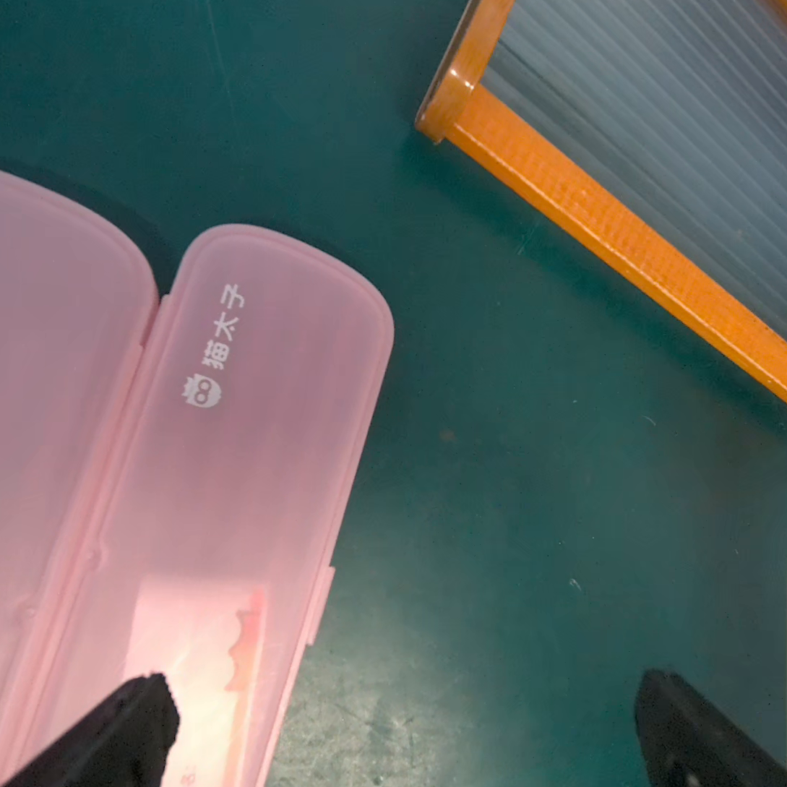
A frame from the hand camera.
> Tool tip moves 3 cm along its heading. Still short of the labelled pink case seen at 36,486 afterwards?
Yes.
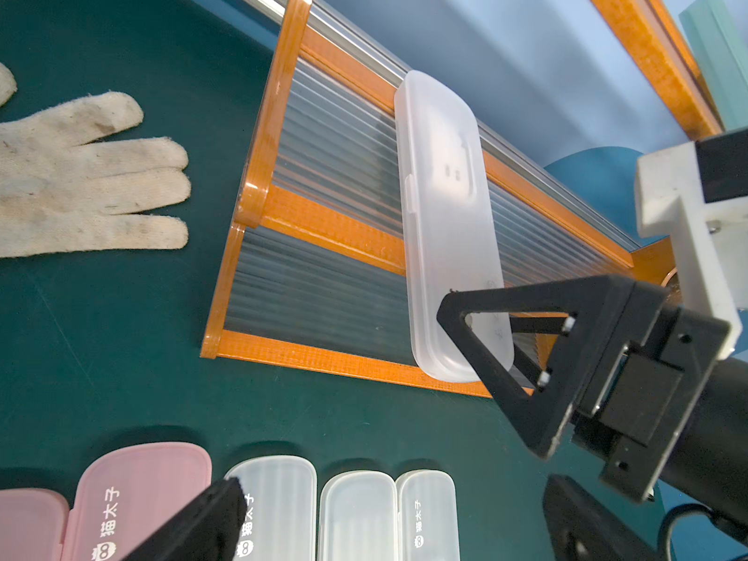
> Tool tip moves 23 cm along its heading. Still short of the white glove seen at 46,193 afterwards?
No.
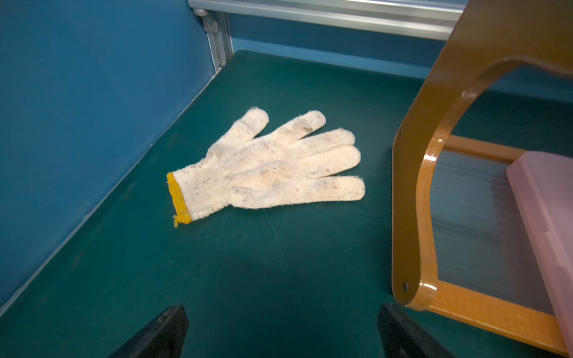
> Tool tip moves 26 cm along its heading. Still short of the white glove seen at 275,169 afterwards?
No.
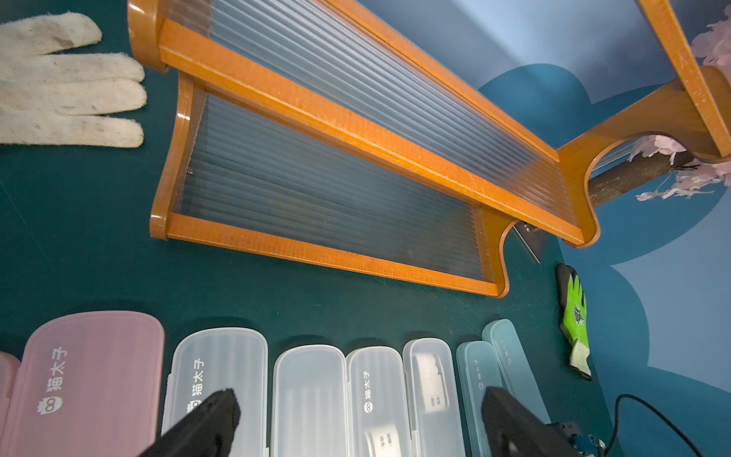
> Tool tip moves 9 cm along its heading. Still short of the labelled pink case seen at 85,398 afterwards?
No.
